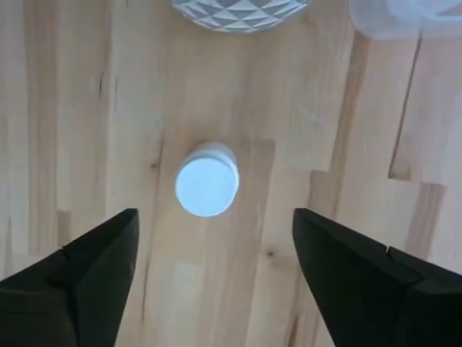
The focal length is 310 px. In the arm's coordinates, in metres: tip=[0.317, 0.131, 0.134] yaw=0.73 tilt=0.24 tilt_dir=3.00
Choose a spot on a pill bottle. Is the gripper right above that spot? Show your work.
Pill bottle: pixel (207, 180)
Where the gripper would land: (233, 182)
Gap right in the image ≈ -0.015 m
Gap up in the image ≈ 0.001 m
Image right, in the arm's axes = (cos(yaw), sin(yaw)) = (cos(0.73), sin(0.73)) = (0.745, 0.667)
Image up, in the arm's axes = (-sin(yaw), cos(yaw)) = (-0.667, 0.745)
Move = gap right * image right + gap up * image up = -0.015 * (0.745, 0.667) + 0.001 * (-0.667, 0.745) = (-0.012, -0.009) m
New position = tip + move = (0.317, 0.131) + (-0.012, -0.009) = (0.305, 0.122) m
Length of the move = sqrt((-0.012)^2 + (-0.009)^2) = 0.015 m
Lined up (within 0.02 m)? 0.015 < 0.02, so yes
